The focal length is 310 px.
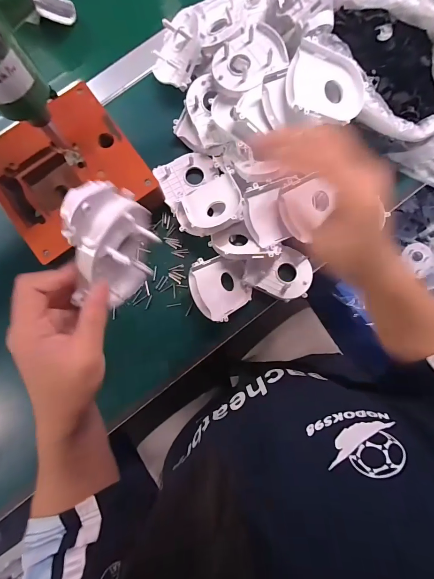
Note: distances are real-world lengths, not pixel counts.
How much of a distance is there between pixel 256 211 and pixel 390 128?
166mm

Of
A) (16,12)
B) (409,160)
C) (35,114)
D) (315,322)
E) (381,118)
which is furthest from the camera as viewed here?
(315,322)

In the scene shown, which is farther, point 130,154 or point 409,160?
point 409,160

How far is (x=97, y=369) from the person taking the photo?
226 millimetres

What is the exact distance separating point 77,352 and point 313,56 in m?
0.349

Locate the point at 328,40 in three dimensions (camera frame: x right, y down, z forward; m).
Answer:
(0.119, -0.265, 0.324)

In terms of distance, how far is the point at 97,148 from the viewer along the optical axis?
1.101 feet

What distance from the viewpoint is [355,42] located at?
0.352m

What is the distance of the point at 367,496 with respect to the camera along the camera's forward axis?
7.64 inches

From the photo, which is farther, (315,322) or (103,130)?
(315,322)

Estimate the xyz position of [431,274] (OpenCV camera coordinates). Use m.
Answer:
(0.502, -0.036, 0.715)

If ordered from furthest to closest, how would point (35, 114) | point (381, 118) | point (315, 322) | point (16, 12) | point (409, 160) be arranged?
point (315, 322)
point (409, 160)
point (381, 118)
point (35, 114)
point (16, 12)

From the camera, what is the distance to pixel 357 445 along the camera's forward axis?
0.220m

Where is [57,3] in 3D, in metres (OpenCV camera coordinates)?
(-0.205, -0.368, 0.396)

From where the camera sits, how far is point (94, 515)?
0.292m

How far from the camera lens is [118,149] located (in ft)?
1.110

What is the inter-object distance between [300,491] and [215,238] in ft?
0.850

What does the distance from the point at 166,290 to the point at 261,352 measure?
8.37 inches

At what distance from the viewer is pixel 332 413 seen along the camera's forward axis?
25.3cm

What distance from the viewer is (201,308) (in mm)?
341

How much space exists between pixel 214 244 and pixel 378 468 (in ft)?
0.838

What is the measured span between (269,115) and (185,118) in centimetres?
12.1

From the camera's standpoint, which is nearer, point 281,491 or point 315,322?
point 281,491
